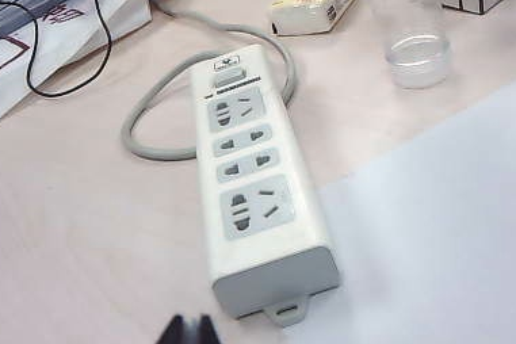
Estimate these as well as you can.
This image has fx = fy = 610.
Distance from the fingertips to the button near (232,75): 30.9 centimeters.
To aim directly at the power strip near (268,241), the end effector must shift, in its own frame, down.
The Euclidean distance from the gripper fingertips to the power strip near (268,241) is 18.0 centimeters.
